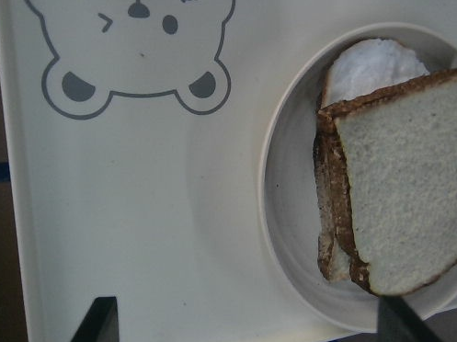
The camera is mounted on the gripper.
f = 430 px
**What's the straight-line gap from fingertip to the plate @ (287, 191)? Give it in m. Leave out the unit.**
0.12

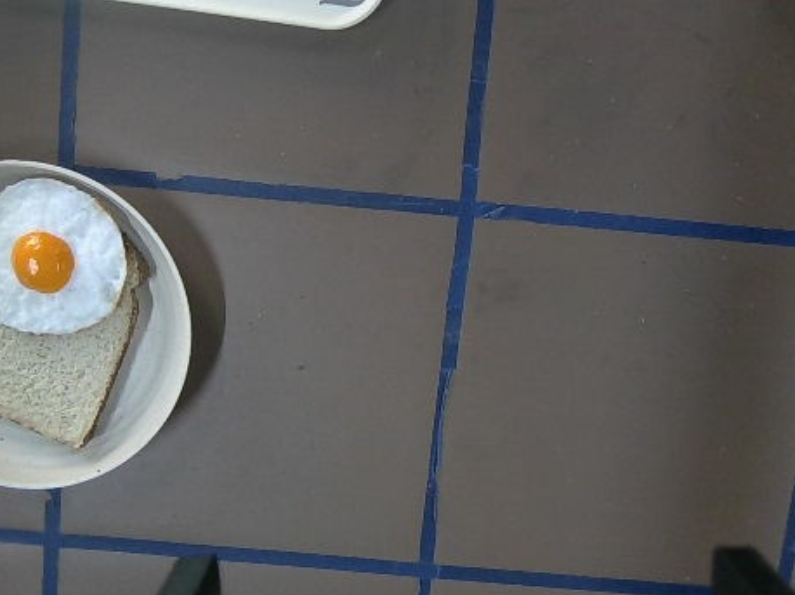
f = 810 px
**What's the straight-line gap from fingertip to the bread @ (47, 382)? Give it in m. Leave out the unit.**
0.40

